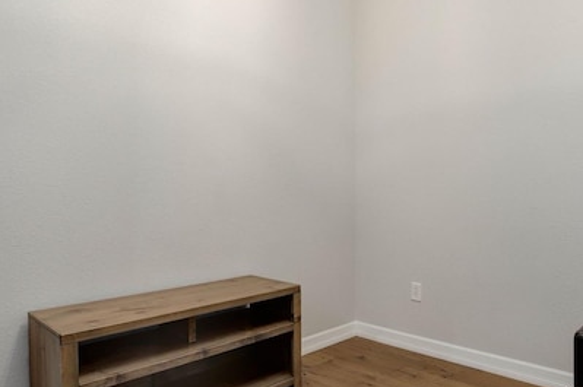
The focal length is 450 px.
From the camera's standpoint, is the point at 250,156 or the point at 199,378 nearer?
the point at 199,378

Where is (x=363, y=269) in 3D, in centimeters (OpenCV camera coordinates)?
(51, 53, 318)

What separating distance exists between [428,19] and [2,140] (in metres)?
2.40

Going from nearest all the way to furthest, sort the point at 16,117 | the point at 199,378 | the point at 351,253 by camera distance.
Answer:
the point at 16,117 → the point at 199,378 → the point at 351,253

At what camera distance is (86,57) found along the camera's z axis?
196 centimetres

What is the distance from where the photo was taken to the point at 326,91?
9.95 feet

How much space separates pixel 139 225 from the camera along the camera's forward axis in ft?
6.97

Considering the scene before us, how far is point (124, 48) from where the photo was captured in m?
2.08

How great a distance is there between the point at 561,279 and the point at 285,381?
1.49 meters

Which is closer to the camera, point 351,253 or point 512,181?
point 512,181

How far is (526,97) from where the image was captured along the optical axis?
2402 mm

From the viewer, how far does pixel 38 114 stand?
1.84m

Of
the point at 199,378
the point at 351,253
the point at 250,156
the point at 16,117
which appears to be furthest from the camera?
the point at 351,253

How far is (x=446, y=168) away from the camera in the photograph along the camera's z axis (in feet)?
8.96

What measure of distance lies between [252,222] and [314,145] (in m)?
0.71

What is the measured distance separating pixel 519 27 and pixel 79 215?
7.88 feet

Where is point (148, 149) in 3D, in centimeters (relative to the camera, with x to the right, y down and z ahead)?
(-67, -21, 215)

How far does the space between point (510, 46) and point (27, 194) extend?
8.12ft

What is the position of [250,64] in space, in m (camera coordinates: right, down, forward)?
(-0.23, -0.73, 2.58)

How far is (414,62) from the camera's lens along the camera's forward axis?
9.49ft

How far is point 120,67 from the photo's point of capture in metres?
2.06

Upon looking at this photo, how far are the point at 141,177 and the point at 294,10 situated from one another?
145 cm
